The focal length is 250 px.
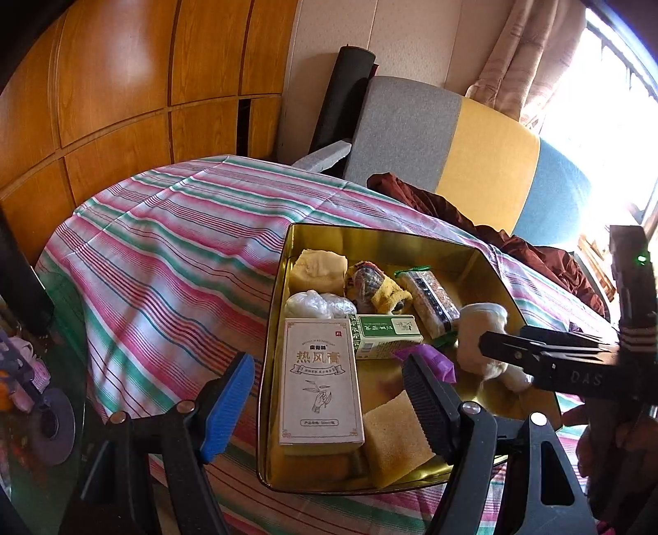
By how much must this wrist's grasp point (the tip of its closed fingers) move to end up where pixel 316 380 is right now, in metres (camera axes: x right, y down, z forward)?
(-0.007, 0.026, 0.029)

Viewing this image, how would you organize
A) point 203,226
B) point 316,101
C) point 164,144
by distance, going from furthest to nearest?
point 316,101, point 164,144, point 203,226

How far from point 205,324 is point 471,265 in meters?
0.366

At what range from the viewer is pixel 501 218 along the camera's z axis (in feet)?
2.751

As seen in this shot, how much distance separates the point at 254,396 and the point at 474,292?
320mm

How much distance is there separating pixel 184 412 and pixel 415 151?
3.447 ft

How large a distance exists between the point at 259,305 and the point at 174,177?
1.542ft

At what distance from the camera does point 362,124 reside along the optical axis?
2.852 feet

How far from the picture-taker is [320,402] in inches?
5.83

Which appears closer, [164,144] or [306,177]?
[306,177]

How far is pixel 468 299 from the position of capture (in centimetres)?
32.1

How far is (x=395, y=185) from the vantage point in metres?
0.542

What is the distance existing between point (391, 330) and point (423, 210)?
446 millimetres

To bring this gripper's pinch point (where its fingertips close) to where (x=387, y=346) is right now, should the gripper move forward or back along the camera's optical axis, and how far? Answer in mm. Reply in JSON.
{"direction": "forward", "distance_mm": 90}

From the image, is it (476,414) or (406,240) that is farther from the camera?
(406,240)

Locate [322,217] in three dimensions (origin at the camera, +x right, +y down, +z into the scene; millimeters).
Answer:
(-8, -120, 419)

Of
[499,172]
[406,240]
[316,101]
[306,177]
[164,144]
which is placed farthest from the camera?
[316,101]

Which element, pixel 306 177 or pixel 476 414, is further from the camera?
pixel 306 177

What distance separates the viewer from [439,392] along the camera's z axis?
8.2 cm

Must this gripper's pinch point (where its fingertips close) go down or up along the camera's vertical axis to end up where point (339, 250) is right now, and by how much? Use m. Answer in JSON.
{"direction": "up", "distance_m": 0.084}

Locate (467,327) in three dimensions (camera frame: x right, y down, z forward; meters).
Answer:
(0.149, 0.042, 0.237)

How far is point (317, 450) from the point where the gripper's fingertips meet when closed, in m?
0.070

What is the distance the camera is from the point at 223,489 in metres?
0.133

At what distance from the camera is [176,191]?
43.8 cm

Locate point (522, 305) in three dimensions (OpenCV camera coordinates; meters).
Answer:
(0.341, 0.031, 0.343)

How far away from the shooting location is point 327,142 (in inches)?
39.50

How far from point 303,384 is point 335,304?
9.5 centimetres
